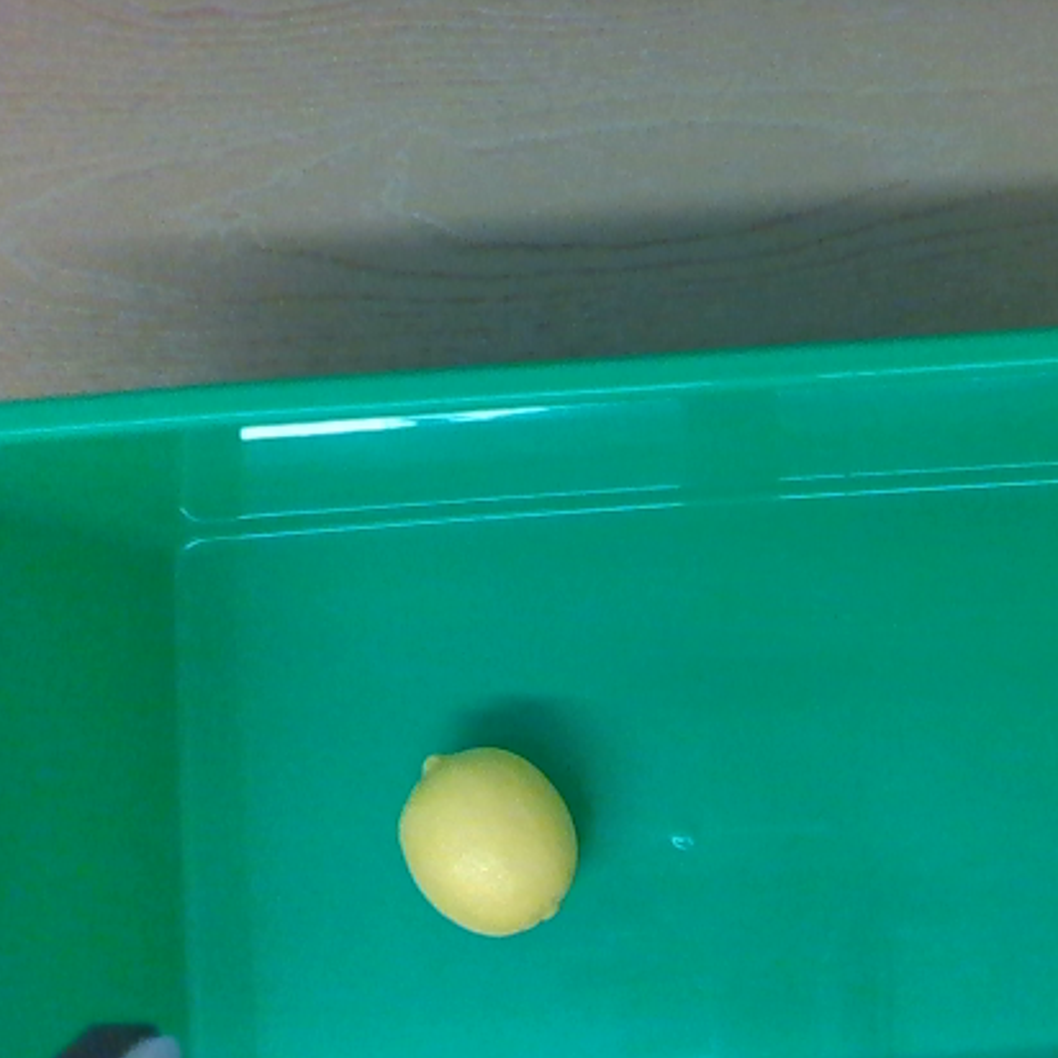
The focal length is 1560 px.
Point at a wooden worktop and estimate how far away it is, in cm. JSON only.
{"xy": [694, 57], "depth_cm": 56.2}
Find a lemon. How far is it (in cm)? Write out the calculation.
Location: (489, 843)
Edge pixels: (407, 799), (572, 882)
Apparent size = sqrt((572 - 407)^2 + (882 - 799)^2) = 185 px
Actual size: about 5.9 cm
Depth = focal length * actual size / apparent size = 1560 * 5.9 / 185 = 49.8 cm
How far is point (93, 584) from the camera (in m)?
0.502
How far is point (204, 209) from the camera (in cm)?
56.6
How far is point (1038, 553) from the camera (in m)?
0.540
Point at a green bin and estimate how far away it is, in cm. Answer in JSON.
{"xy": [643, 378], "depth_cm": 42.2}
